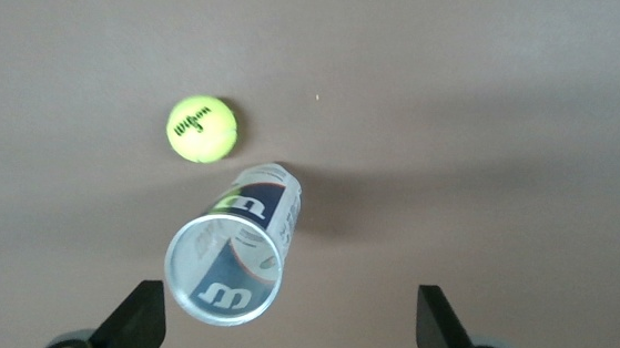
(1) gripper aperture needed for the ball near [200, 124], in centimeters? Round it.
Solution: Approximately 7 centimeters.
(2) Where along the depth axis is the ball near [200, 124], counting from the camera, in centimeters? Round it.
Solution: Approximately 42 centimeters.
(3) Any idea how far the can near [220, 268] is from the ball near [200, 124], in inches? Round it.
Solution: Approximately 6 inches.
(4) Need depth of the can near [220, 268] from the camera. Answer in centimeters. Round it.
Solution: Approximately 34 centimeters.
